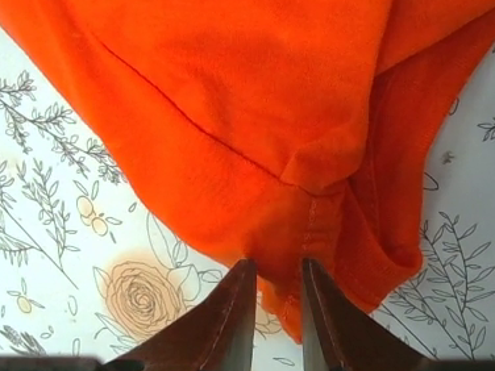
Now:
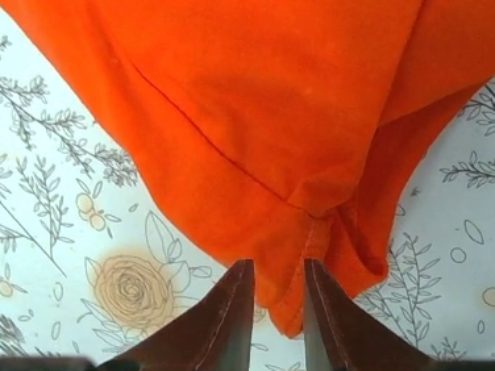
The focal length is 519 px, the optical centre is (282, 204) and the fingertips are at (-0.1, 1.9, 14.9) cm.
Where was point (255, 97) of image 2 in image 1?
[229, 55]
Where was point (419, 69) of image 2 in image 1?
out of view
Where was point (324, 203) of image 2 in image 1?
[324, 176]
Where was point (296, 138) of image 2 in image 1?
[283, 99]
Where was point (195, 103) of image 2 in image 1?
[165, 72]
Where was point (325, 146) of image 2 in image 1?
[318, 104]
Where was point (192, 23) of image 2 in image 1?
out of view
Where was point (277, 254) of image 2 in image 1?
[274, 242]
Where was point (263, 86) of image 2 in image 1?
[236, 39]
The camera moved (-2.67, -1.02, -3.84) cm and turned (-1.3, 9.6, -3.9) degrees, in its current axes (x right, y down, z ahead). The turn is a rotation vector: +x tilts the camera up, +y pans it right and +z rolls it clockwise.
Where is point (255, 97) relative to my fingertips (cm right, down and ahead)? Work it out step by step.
Same point in image 1: (229, 55)
Lens distortion: small
With the camera's turn undone = (229, 55) rotated by (1.3, -9.6, 3.9) degrees = (149, 31)
Disparity in x = 149 - 255 = -106 px
Pixels from centre = 149 - 282 = -133 px
Depth = (focal length * move right - pixels from centre * move ahead) / disparity = (519 * (-2.67) - (-133) * (-3.84)) / (-106) = (-1385.73 - 510.72) / (-106) = -1896.45 / (-106) = 17.9 cm
Right of the camera = (x - centre x) * depth / focal length = (255 - 282) * 17.9 / 519 = -0.9 cm
Down from the camera = (y - centre y) * depth / focal length = (97 - 204) * 17.9 / 519 = -3.7 cm
Offset = (right, down, depth) - fingertips = (-0.9, -3.7, 17.9) - (-0.1, 1.9, 14.9) = (-0.8, -5.6, 3.0) cm
Between the fingers? no
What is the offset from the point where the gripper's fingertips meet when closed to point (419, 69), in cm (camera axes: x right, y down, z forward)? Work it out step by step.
Same point in image 1: out of view, so can't triangulate
Depth ≈ 16.9 cm
Right of the camera = (x - centre x) * depth / focal length = (419 - 282) * 16.9 / 519 = 4.5 cm
Down from the camera = (y - centre y) * depth / focal length = (69 - 204) * 16.9 / 519 = -4.4 cm
Offset = (right, down, depth) - fingertips = (4.5, -4.4, 16.9) - (-0.1, 1.9, 14.9) = (4.6, -6.3, 2.0) cm
Between the fingers? no
